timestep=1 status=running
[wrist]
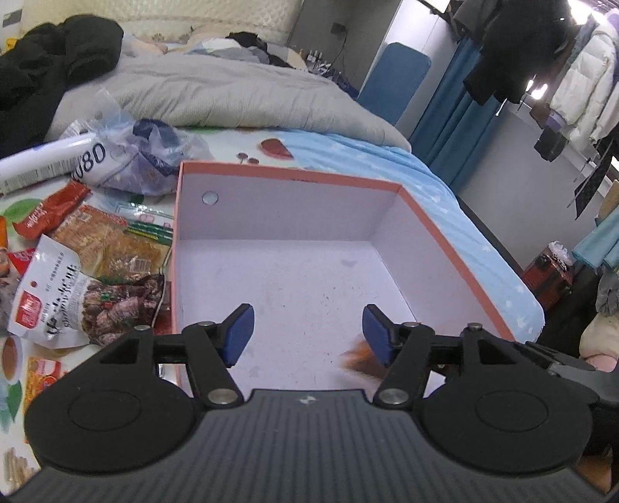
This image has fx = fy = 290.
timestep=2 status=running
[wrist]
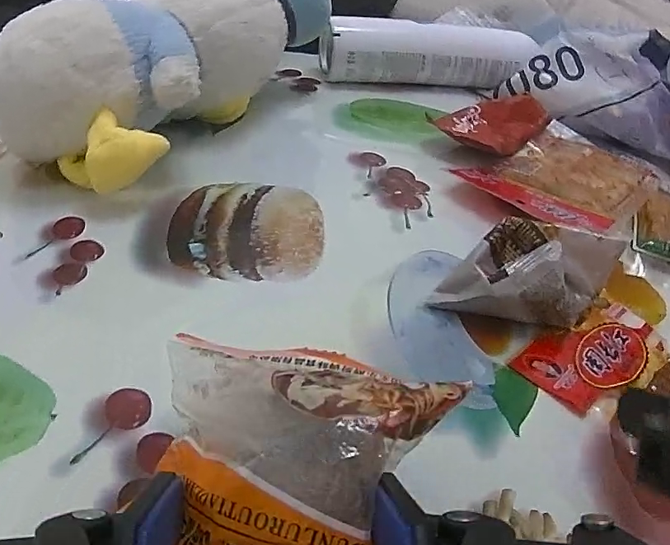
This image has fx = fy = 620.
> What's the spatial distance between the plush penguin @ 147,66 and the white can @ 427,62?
~27.7 cm
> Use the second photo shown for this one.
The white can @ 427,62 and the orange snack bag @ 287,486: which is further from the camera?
the white can
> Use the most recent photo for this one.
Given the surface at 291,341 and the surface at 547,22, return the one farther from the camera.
the surface at 547,22
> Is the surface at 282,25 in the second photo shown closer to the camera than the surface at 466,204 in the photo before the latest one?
yes
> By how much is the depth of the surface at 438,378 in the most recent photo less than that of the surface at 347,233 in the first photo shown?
18.5 cm
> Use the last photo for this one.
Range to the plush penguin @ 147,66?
~32.7 cm
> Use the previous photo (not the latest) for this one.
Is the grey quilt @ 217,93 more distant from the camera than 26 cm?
yes
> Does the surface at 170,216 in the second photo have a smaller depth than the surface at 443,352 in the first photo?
no
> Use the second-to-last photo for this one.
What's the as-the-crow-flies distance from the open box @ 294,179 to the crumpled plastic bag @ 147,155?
~21.3 cm
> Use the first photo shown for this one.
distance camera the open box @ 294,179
~35.0 cm
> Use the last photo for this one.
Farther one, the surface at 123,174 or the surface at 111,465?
the surface at 123,174
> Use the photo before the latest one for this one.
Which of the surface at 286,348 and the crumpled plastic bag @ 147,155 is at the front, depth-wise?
the surface at 286,348
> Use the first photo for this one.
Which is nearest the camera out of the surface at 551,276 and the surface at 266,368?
the surface at 266,368
